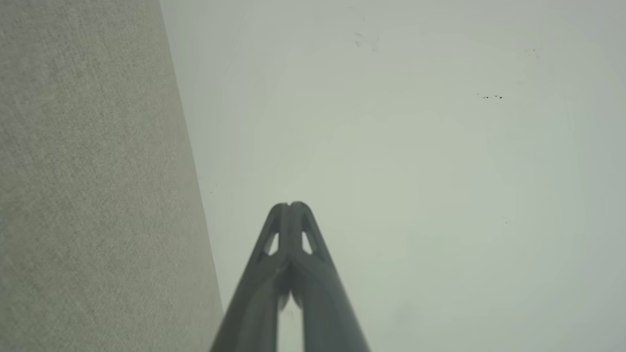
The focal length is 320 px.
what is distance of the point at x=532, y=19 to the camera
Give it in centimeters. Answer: 51.2 cm
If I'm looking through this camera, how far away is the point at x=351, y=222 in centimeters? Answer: 70.6 cm
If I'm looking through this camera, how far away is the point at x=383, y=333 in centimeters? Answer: 80.0 cm
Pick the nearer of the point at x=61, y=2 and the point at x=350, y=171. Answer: the point at x=61, y=2
